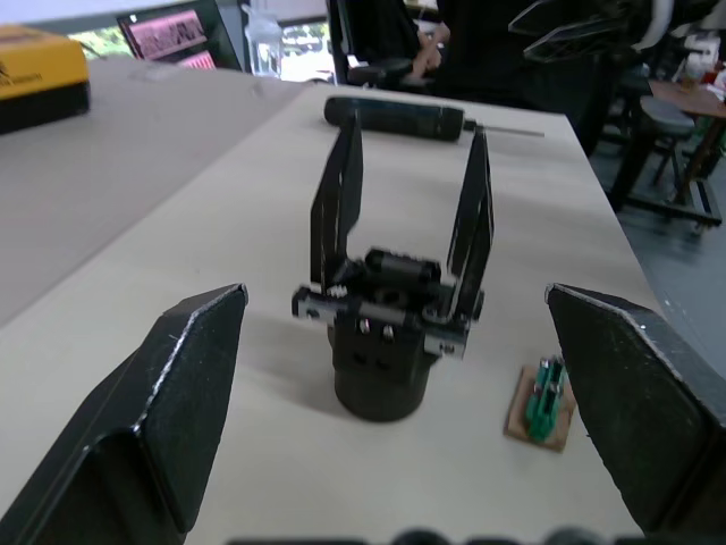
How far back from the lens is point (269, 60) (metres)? 1.277 meters
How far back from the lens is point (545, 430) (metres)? 0.209 meters
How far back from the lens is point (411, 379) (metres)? 0.190 meters
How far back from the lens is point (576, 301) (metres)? 0.089 meters
